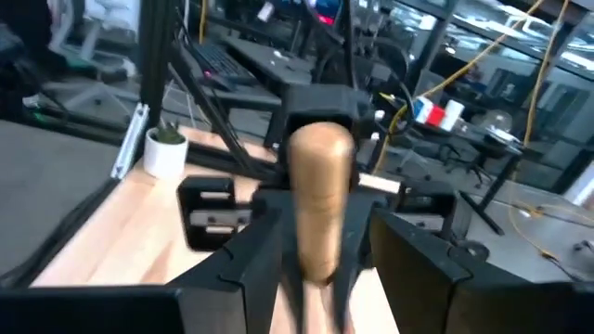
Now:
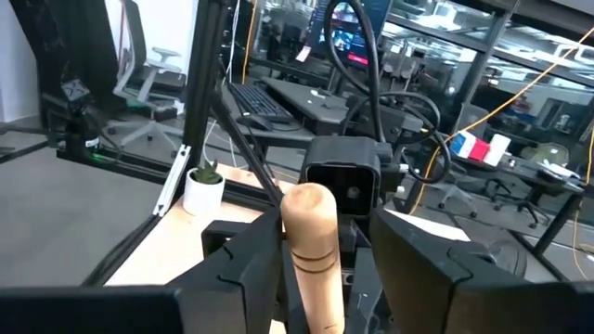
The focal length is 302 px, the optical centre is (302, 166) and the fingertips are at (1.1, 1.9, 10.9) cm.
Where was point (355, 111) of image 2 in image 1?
[327, 60]
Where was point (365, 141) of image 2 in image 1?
[342, 89]
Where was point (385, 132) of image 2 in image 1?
[358, 80]
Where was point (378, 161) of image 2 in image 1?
[356, 108]
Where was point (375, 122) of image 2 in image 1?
[348, 70]
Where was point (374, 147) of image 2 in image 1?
[351, 95]
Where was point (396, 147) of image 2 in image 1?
[370, 94]
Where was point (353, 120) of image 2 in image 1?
[325, 69]
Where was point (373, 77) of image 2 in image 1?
[347, 25]
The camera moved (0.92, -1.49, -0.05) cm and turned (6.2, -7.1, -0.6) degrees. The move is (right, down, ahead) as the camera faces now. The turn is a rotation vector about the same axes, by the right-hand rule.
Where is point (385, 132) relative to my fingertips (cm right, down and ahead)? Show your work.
In image 1: (358, 80)
Lens distortion: small
Corrected for the turn = (358, 80) rotated by (-6.2, 7.1, 0.6) degrees = (397, 113)
Disparity in y = 113 - 132 = -19 px
Pixels from centre = 113 - 166 = -53 px
Depth = (focal length × move down - pixels from centre × move ahead) / disparity = (302 × (-1.49) - (-53) × (-0.05)) / (-19) = (-449.98 - 2.65) / (-19) = -452.63 / (-19) = 23.8 cm
Right of the camera = (x - centre x) × depth / focal length = (385 - 302) × 23.8 / 302 = 6.5 cm
Down from the camera = (y - centre y) × depth / focal length = (132 - 166) × 23.8 / 302 = -2.7 cm
Offset = (right, down, depth) - fingertips = (6.5, -2.7, 23.8) - (1.1, 1.9, 10.9) = (5.4, -4.6, 12.9) cm
Would the fingertips close on that exact spot? no
